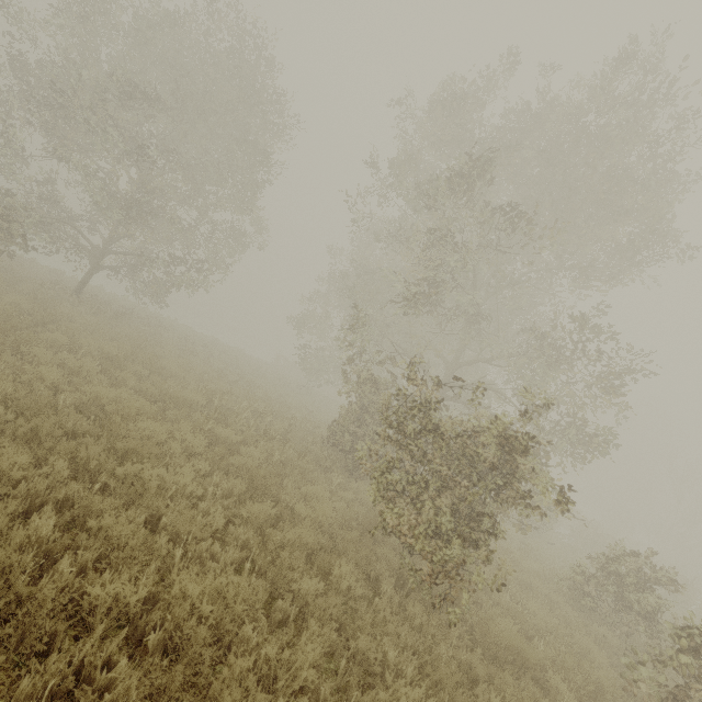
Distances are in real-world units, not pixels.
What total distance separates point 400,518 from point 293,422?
7.96 m

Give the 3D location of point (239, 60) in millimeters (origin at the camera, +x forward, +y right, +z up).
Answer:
(15898, -5043, 13141)

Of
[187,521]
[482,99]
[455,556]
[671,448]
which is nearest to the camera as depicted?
[187,521]

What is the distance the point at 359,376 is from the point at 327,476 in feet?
11.5

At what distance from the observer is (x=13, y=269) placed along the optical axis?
1661 cm

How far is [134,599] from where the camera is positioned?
3193 millimetres

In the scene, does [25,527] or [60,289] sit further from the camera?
[60,289]

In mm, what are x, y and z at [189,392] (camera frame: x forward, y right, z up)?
(10148, -4678, -1189)

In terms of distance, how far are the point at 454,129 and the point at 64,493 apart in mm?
15247

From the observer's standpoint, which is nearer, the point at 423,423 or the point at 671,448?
the point at 423,423

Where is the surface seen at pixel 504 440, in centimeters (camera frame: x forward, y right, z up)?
(577, 251, -147)

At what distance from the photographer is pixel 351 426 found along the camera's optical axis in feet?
37.1

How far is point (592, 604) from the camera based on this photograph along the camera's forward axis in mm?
9055

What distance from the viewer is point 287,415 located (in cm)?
1521

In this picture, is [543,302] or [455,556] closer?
[455,556]

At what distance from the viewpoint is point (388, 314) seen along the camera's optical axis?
2206 cm

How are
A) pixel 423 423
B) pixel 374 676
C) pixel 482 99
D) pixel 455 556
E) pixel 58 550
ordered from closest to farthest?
pixel 58 550
pixel 374 676
pixel 455 556
pixel 423 423
pixel 482 99

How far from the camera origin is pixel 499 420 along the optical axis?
5.78 metres

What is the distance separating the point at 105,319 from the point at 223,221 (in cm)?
743

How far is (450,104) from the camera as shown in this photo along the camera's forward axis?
45.8 ft

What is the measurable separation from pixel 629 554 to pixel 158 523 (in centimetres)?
1111

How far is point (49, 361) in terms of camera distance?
8.09 m

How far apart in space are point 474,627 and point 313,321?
21059mm
